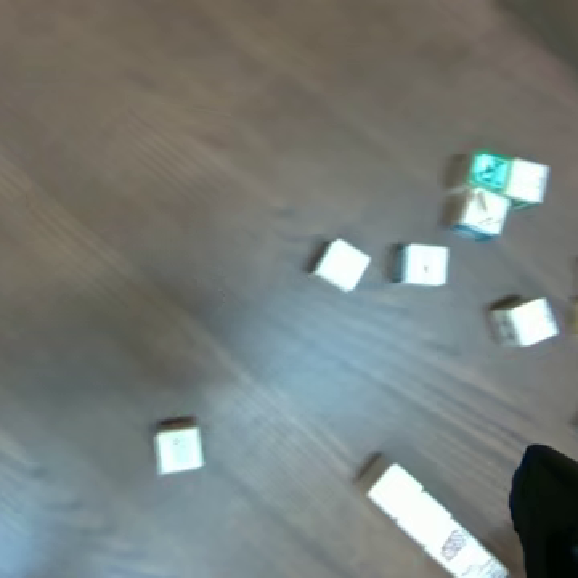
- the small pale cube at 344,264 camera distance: 40 cm
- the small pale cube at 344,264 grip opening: 3 cm
